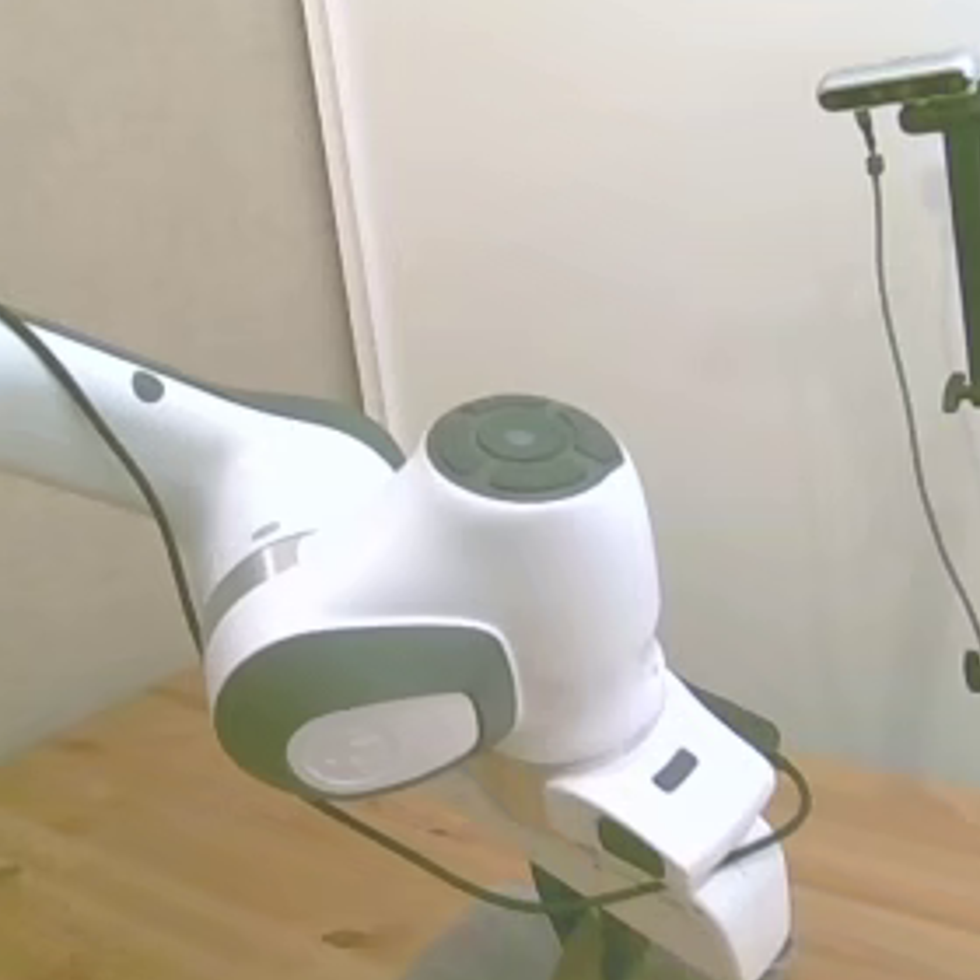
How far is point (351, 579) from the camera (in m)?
0.48
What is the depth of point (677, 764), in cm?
54.8
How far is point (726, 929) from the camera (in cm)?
54.6
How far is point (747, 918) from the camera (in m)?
0.55
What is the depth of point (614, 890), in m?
0.61
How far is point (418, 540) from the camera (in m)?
0.48
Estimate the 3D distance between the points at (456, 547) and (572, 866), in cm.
21.7
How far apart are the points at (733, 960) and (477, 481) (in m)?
0.24
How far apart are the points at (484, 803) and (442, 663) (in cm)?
19.3
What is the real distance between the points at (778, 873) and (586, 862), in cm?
9.0
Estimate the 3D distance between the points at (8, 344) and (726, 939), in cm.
36.0
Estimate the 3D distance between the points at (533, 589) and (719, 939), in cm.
18.2
